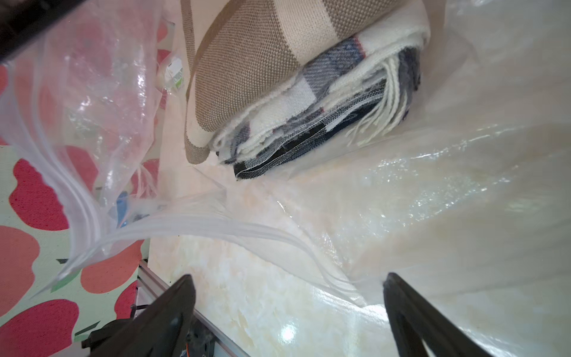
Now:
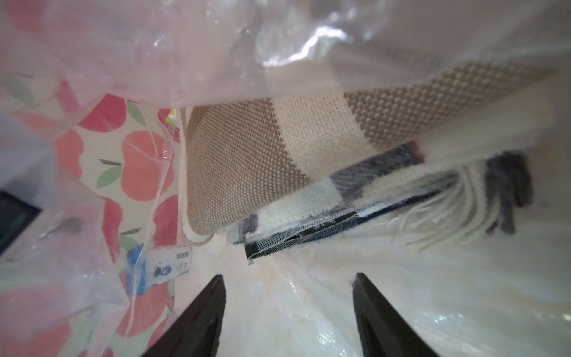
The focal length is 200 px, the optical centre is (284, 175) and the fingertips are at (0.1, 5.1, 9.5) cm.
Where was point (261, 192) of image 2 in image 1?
[263, 73]
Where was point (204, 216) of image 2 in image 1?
[213, 105]
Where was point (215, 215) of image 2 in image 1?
[223, 102]
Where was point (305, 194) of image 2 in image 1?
[289, 101]
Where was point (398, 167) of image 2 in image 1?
[352, 67]
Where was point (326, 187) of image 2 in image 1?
[305, 93]
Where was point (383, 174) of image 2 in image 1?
[342, 73]
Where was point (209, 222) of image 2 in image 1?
[217, 111]
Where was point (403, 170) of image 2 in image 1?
[354, 68]
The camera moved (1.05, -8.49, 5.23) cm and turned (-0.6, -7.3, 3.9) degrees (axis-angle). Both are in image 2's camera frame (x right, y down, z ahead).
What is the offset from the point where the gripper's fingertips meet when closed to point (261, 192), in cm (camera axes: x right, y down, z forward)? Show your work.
Same point in image 1: (263, 73)
Lens distortion: small, but non-square pixels can throw off triangulation
Estimated depth ≈ 10.8 cm
Right of the camera = (x − centre x) × depth / focal length = (261 − 284) × 10.8 / 200 = -1.2 cm
Down from the camera = (y − centre y) × depth / focal length = (192 − 175) × 10.8 / 200 = 0.9 cm
From the fingertips = (right, down, depth) − fingertips = (-1.2, 0.9, 10.8) − (0.1, 5.1, 9.5) = (-1.3, -4.2, 1.3) cm
If I closed now, would that point be between the fingertips? no
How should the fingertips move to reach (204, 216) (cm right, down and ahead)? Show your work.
Same point in image 1: (213, 105)
Lens distortion: small, but non-square pixels can throw off triangulation
Estimated depth ≈ 14.3 cm
Right of the camera ≈ -5.8 cm
Down from the camera ≈ 2.7 cm
From the fingertips = (right, down, depth) − fingertips = (-5.8, 2.7, 14.3) − (0.1, 5.1, 9.5) = (-5.9, -2.4, 4.8) cm
If I closed now, would that point be between the fingertips? no
